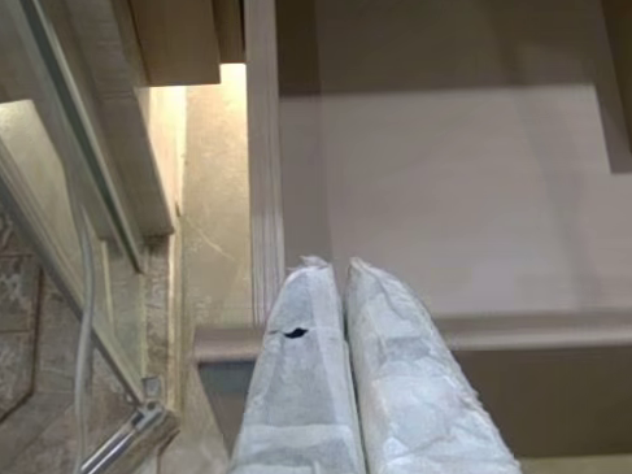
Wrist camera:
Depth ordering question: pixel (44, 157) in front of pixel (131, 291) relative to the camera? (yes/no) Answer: yes
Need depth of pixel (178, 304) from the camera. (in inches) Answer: 31.5
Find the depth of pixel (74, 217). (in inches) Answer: 21.2
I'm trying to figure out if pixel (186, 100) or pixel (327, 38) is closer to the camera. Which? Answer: pixel (327, 38)
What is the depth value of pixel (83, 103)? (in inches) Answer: 22.4
